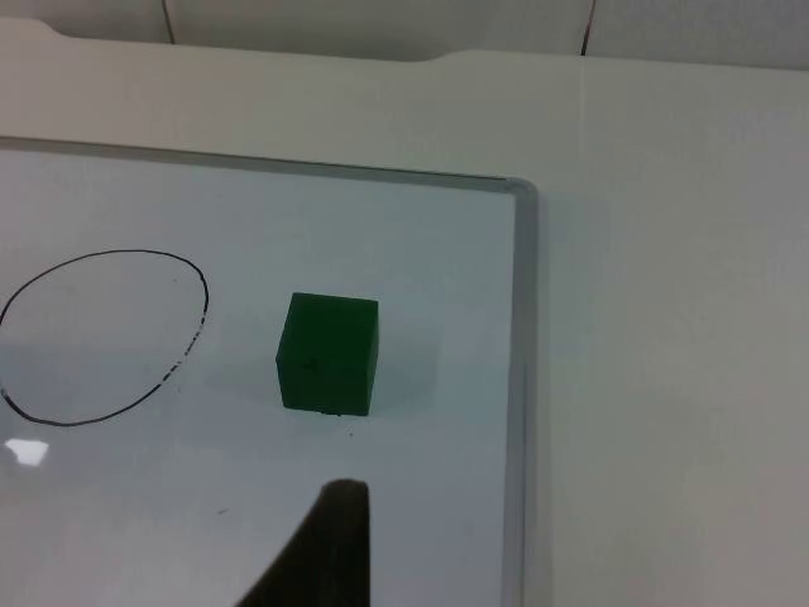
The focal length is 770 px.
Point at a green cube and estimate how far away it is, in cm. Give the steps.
Location: (330, 340)
Opposite edges: (320, 412), (332, 296)
Span in the image = sqrt((332 - 320)^2 + (412 - 296)^2) = 117 px
Real span: about 6.7 cm
Distance from the camera = focal length * real span / span in the image = 770 * 6.7 / 117 = 44.1 cm
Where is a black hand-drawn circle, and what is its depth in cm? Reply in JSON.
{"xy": [114, 252], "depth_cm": 53.0}
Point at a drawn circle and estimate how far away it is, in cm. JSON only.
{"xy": [46, 323], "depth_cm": 48.8}
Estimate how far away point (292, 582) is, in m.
0.087
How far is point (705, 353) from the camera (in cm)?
48.0
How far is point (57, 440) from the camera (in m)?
0.432
